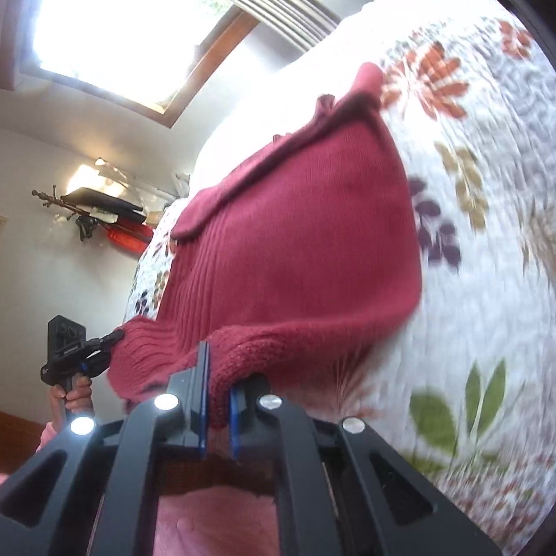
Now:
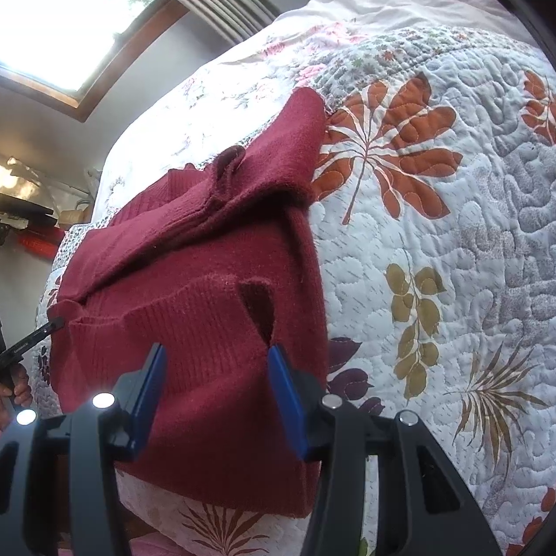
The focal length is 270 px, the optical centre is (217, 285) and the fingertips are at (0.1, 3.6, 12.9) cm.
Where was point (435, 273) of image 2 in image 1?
[469, 150]
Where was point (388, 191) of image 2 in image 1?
[426, 107]
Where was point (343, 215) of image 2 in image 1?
[401, 116]
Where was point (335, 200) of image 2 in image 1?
[395, 110]
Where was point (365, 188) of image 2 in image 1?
[412, 105]
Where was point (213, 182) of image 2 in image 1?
[319, 105]
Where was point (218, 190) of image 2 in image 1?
[323, 108]
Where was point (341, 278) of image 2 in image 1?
[407, 147]
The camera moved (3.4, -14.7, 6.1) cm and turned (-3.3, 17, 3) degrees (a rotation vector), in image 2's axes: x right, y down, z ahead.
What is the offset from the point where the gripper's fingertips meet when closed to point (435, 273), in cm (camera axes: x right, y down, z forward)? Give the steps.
Same point in image 1: (469, 150)
Lens distortion: too large to triangulate
Depth ≈ 14.7 cm
Right of the camera ≈ 15.8 cm
Down from the camera ≈ -0.9 cm
From the fingertips = (right, down, depth) - fingertips = (15.8, -0.9, 14.7) - (0.1, 3.6, 12.9) = (15.7, -4.5, 1.8) cm
Between the fingers? no
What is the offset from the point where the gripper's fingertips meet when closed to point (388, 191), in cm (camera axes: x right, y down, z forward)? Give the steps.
Same point in image 1: (426, 107)
Lens distortion: too large to triangulate
Depth ≈ 16.0 cm
Right of the camera ≈ 12.6 cm
Down from the camera ≈ -6.9 cm
From the fingertips = (right, down, depth) - fingertips = (12.6, -6.9, 16.0) - (0.1, 3.6, 12.9) = (12.5, -10.5, 3.1) cm
Between the fingers? no
